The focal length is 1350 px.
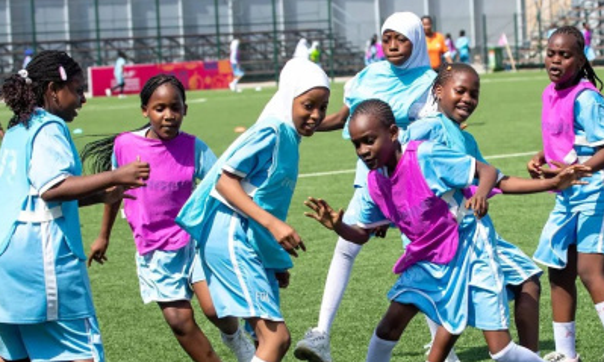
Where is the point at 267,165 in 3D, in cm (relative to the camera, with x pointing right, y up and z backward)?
(-15, 6, -569)

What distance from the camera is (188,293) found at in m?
6.68

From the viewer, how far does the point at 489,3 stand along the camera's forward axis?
54631mm

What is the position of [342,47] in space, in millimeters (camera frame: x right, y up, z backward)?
(1487, 4843, -48955)

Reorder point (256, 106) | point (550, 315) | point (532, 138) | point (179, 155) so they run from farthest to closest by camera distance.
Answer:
point (256, 106) > point (532, 138) > point (550, 315) > point (179, 155)

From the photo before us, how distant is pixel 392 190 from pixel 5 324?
1718 mm

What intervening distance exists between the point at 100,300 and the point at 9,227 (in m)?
4.34

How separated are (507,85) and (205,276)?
31.1 metres

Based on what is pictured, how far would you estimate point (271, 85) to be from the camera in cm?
4387

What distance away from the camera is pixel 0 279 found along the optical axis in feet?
17.6

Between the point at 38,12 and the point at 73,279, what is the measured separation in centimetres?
4071

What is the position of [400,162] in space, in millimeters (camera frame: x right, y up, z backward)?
(422, 78, -5759)

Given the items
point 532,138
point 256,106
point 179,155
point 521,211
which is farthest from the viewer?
point 256,106

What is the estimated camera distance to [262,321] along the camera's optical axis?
5.63 meters

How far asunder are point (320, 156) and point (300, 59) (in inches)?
521

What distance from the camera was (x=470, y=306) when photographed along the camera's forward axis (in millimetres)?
5860

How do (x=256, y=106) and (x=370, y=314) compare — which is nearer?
(x=370, y=314)

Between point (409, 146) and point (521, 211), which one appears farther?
point (521, 211)

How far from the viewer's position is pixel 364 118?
5.63m

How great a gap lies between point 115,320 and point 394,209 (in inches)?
140

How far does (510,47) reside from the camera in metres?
50.7

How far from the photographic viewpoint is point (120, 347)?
810 cm
